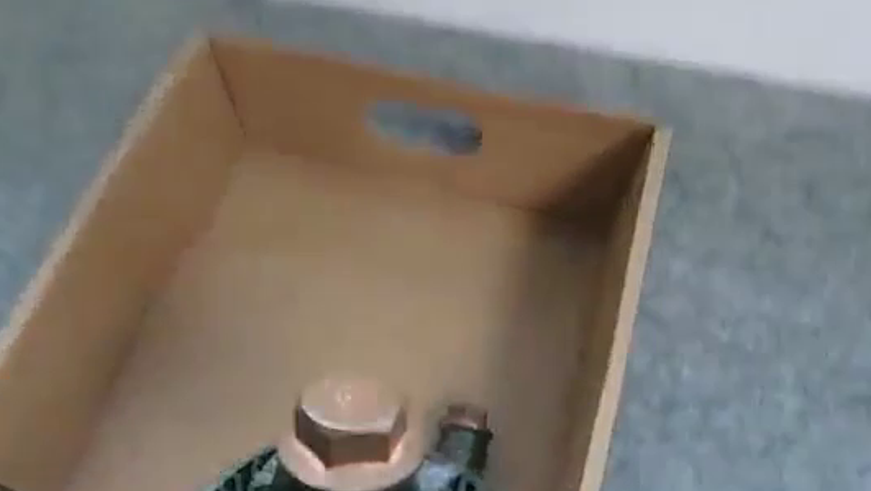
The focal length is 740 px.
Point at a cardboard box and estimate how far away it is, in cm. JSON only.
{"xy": [296, 219], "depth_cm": 34.1}
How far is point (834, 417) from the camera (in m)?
0.288
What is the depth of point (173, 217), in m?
0.321
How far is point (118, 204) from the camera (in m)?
0.286
